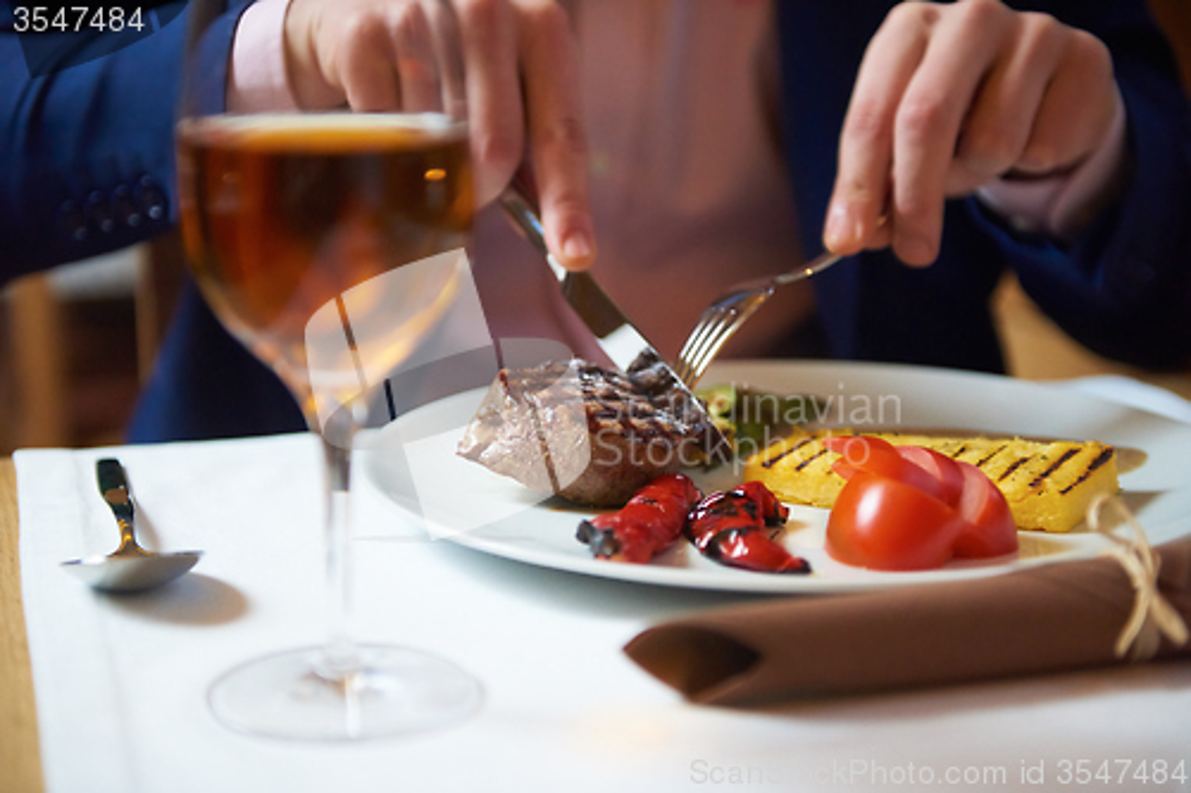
Input: depth from camera for the amber beverage
[A] 14.6 inches [B] 28.0 inches
Output: A
Input: What is the distance between the camera and the knife?
[A] 39.5 inches [B] 23.1 inches
Output: B
Input: Which has the larger depth value, the grilled steak or the fork?
[A] the grilled steak [B] the fork
Output: B
Input: Between the knife near 599,308 and the amber beverage near 322,222, what's the distance?
[A] 4.2 inches [B] 8.9 inches [C] 39.1 inches [D] 18.6 inches
Output: B
Input: farther from camera: the spot at 570,320 or the spot at 915,613?
[A] the spot at 915,613 [B] the spot at 570,320
Output: B
Input: What distance separates the spot at 279,125 from the camera?
[A] 21.6 inches [B] 14.5 inches
Output: B
